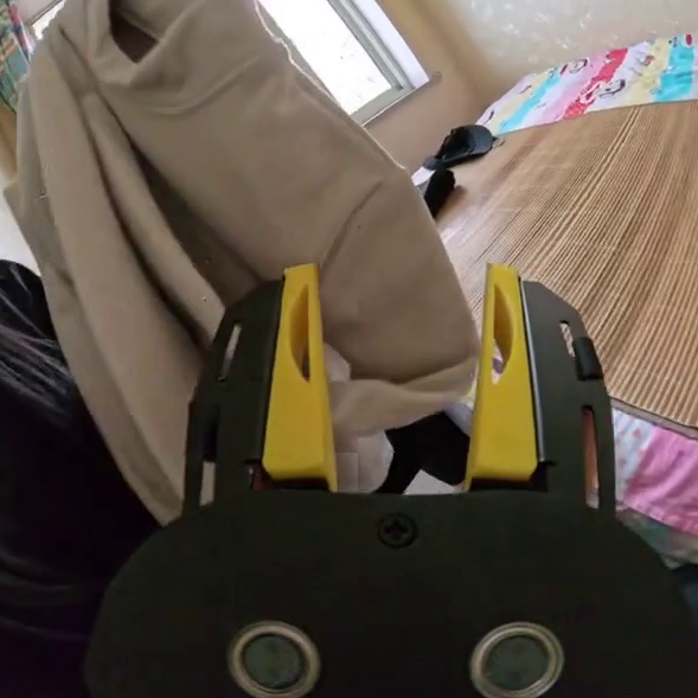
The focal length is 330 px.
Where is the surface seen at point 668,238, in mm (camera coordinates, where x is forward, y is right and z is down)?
(316, 463, -134)

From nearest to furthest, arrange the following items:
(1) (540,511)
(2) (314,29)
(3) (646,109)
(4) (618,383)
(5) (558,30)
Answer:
(1) (540,511) < (4) (618,383) < (3) (646,109) < (5) (558,30) < (2) (314,29)

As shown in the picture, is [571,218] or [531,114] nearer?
[571,218]

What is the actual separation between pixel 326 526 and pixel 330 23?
2.318 meters

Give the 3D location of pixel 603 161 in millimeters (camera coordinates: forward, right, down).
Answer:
(496, 551, -382)

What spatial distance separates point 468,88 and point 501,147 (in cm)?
115.2

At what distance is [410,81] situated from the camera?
1557 mm

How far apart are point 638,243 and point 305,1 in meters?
2.204

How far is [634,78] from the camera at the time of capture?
0.550m

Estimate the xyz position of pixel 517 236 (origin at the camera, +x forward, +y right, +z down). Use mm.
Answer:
(569, 331, -212)

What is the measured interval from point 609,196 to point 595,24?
1.296 meters

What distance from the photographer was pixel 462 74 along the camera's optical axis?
148.6cm

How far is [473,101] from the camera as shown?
1.562m

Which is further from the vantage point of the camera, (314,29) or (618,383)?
(314,29)

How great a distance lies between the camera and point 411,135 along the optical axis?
157.8cm

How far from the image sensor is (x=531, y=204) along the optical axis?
23.42 inches

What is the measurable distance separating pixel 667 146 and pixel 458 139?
82.2 cm

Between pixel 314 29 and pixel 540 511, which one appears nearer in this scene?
pixel 540 511

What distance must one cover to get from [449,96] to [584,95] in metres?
1.071

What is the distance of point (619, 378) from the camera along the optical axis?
11.64 inches

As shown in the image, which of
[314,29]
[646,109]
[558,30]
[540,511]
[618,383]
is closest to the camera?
[540,511]

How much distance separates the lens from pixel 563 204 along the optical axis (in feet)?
1.715

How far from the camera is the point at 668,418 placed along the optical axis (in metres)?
0.227
